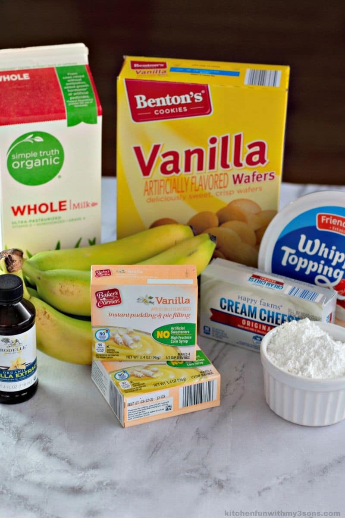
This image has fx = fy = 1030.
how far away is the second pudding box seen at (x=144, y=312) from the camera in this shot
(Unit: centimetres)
Approximately 83.2 centimetres.
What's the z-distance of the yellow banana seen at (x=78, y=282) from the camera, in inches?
Approximately 34.6 inches.
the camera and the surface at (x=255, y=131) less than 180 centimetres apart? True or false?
True.
